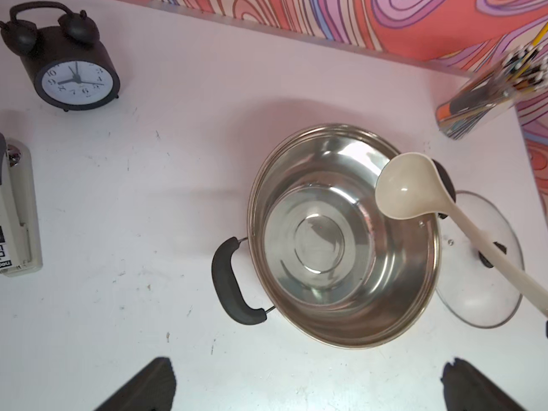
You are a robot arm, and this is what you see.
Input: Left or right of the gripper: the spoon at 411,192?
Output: Right.
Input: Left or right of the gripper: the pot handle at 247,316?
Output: Left.
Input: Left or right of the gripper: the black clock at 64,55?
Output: Left.
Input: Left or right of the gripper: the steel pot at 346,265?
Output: Right.
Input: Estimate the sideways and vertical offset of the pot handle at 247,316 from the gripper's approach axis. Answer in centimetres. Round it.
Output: It's 6 centimetres left and 12 centimetres down.
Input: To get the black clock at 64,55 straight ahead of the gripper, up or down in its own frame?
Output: It's up.
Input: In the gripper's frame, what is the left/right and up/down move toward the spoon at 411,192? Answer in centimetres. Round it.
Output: You'd move 13 centimetres right and 5 centimetres down.
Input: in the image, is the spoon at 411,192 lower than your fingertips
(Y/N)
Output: N.
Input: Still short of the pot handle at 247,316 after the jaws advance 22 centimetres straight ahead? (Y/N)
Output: N
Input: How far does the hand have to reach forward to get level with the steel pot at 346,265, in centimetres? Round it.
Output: 31 centimetres ahead.
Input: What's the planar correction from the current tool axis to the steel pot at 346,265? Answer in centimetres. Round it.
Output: It's 6 centimetres right and 18 centimetres down.
